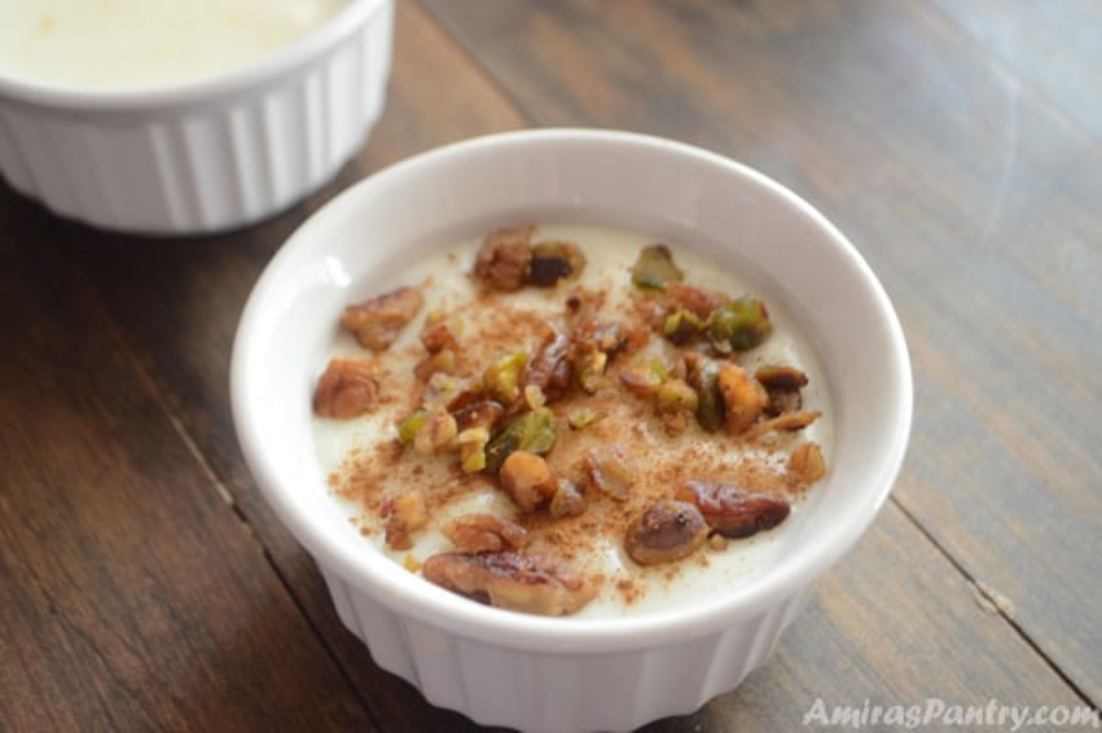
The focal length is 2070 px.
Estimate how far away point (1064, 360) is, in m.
0.345
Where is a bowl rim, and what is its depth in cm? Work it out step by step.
Location: (539, 625)
Edge pixels: (236, 410), (891, 487)
Apparent size = √((891 - 236)² + (487 - 410)²) = 660 px
Actual size ≈ 8.4 cm
Depth = focal length × actual size / apparent size = 2070 × 8.4 / 660 = 26.3 cm
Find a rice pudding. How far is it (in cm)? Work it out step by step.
Location: (573, 423)
Edge pixels: (316, 405), (827, 441)
Apparent size = √((827 - 316)² + (441 - 405)²) = 512 px
Actual size ≈ 7.4 cm
Depth = focal length × actual size / apparent size = 2070 × 7.4 / 512 = 29.9 cm
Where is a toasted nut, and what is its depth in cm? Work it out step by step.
Location: (511, 581)
Edge pixels: (423, 568), (594, 594)
Apparent size = √((594 - 423)² + (594 - 568)²) = 173 px
Actual size ≈ 2.3 cm
Depth = focal length × actual size / apparent size = 2070 × 2.3 / 173 = 27.5 cm
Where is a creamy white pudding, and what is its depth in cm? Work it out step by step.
Location: (579, 423)
Edge pixels: (314, 419), (829, 452)
Apparent size = √((829 - 314)² + (452 - 419)²) = 516 px
Actual size ≈ 7.4 cm
Depth = focal length × actual size / apparent size = 2070 × 7.4 / 516 = 29.7 cm
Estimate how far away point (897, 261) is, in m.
0.362
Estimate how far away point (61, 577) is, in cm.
31.5
